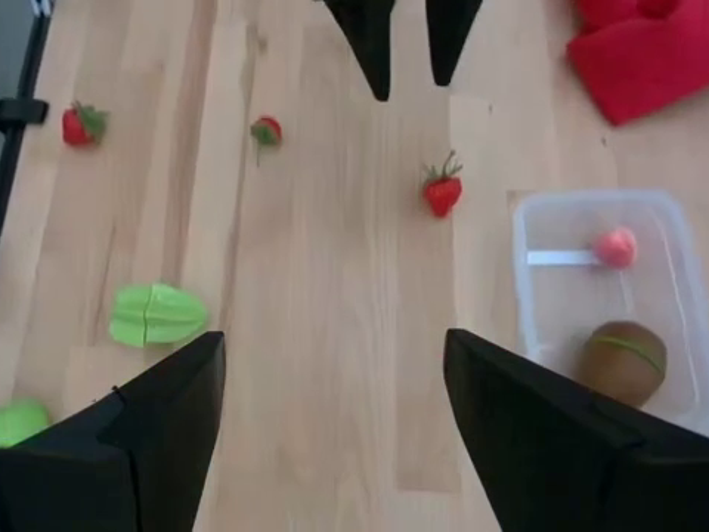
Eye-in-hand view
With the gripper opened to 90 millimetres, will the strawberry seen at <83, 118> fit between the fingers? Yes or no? yes
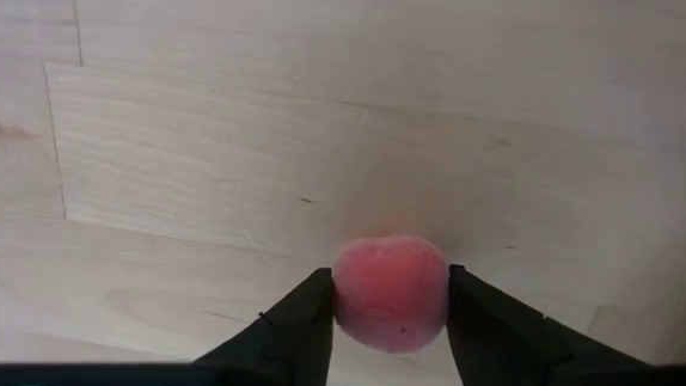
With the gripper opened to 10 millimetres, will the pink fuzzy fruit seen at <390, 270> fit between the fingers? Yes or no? no
